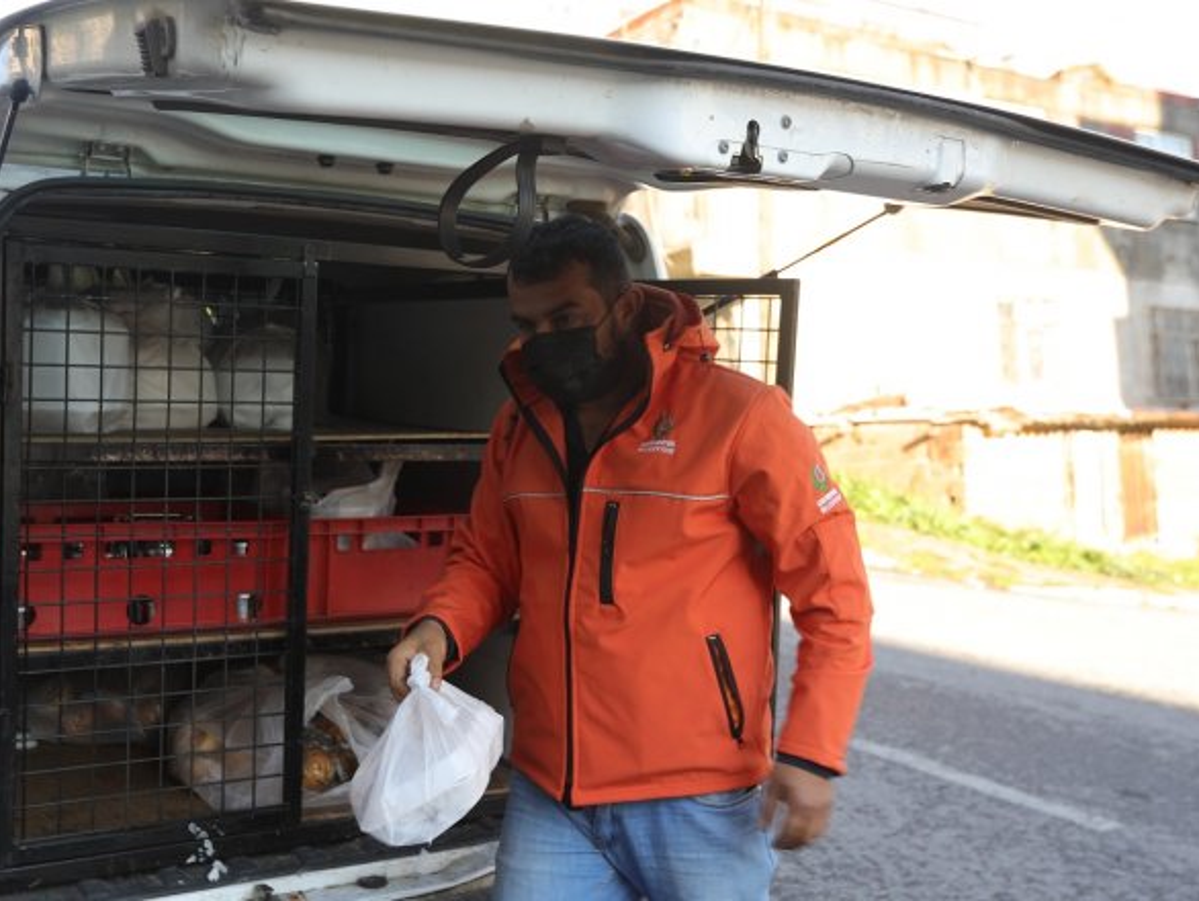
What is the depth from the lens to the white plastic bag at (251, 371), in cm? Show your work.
Opposite edges: (263, 326), (263, 431)
True size parallel to the image plane ≈ 26.5 cm
Size in the image = 431 − 326 = 105 px
Focal length ≈ 1370 px
Distance from the camera = focal length × true size ÷ size in the image = 1370 × 26.5 ÷ 105 = 345.8 cm
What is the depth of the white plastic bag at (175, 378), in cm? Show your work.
Opposite edges: (175, 338), (175, 431)
True size parallel to the image plane ≈ 22.9 cm
Size in the image = 431 − 338 = 93 px
Distance from the camera = focal length × true size ÷ size in the image = 1370 × 22.9 ÷ 93 = 337.3 cm
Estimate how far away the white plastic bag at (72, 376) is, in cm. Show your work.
Opposite edges: (79, 305), (79, 433)
True size parallel to the image plane ≈ 28.8 cm
Size in the image = 433 − 305 = 128 px
Distance from the camera = focal length × true size ÷ size in the image = 1370 × 28.8 ÷ 128 = 308.2 cm
